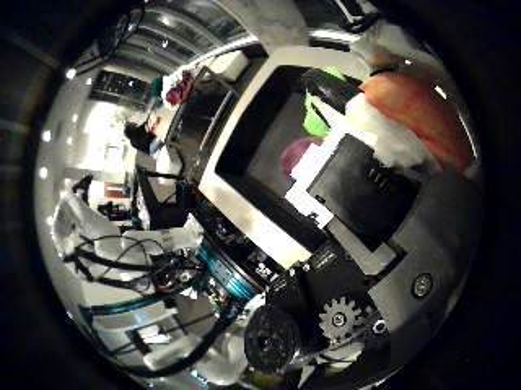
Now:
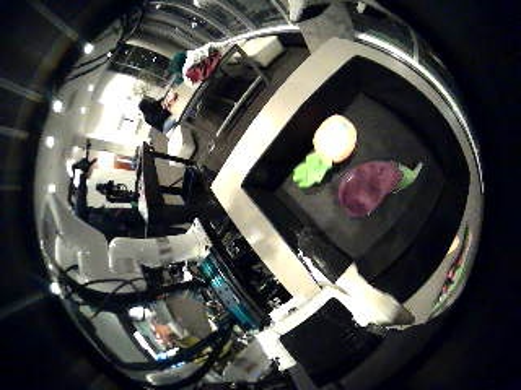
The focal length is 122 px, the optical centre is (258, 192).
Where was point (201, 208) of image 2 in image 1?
[193, 207]
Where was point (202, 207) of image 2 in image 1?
[195, 209]
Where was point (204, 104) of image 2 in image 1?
[185, 124]
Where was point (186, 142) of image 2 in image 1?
[173, 160]
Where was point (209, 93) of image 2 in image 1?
[188, 113]
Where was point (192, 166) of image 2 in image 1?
[182, 181]
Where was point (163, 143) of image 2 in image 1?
[151, 165]
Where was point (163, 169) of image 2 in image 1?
[155, 191]
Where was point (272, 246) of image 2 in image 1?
[248, 218]
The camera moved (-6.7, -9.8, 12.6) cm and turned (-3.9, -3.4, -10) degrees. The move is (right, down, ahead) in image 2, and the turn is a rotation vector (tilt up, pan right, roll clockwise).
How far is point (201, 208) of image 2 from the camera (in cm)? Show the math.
Same point in image 1: (193, 207)
Lens distortion: too large to triangulate
Estimated depth ≈ 68.9 cm
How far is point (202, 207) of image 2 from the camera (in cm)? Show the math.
Same point in image 1: (195, 209)
Lens distortion: small
Without the rotation = (195, 209) rotated by (3.9, 3.4, 10) degrees = (203, 190)
Shift in y = 190 - 207 = -17 px
Pixels from centre = 190 - 192 = -2 px
Depth = (focal length × move down - pixels from centre × move ahead) / shift = (122 × (-9.8) - (-2) × 12.6) / (-17) = (-1195.6 - (-25.2)) / (-17) = -1170.4 / (-17) = 68.8 cm
